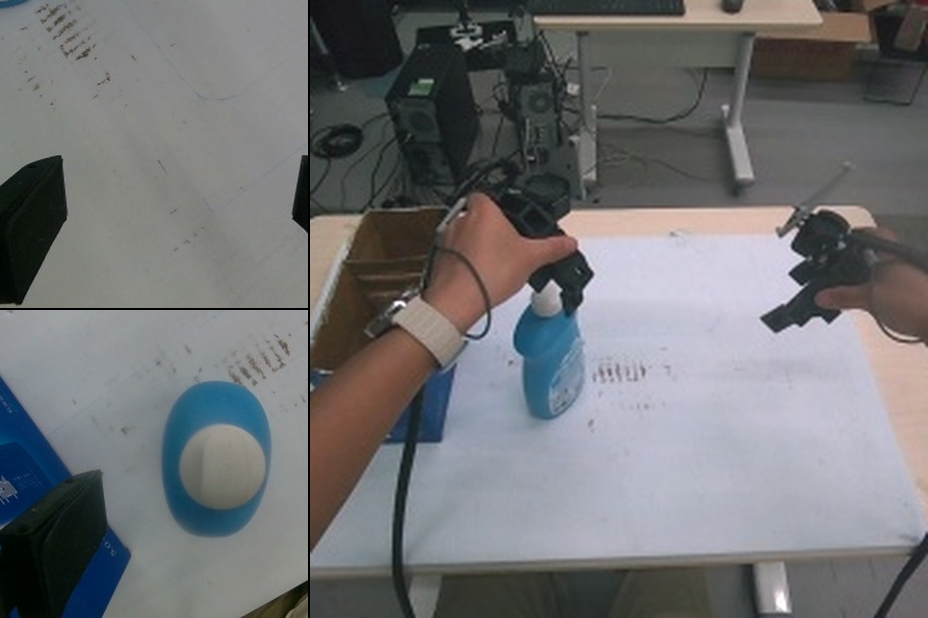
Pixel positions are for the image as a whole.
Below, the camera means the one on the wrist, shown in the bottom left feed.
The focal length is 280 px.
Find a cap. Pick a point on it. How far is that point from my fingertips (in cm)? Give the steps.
Where the fingertips would meet: pixel (219, 482), depth ≈ 11.4 cm
Cap: pixel (221, 466), depth ≈ 10.0 cm
Forward = object depth - fingertip depth = 10.0 - 11.4 = -1.4 cm
Right of the fingertips ≈ 0.0 cm
Down from the fingertips ≈ -0.7 cm
Straight-line distance = sqrt(forward^2 + right^2 + down^2) = sqrt((-1.4)^2 + 0.0^2 + (-0.7)^2) = 1.6 cm
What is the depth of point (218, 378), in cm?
28.0
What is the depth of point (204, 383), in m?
0.138
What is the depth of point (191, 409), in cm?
12.1
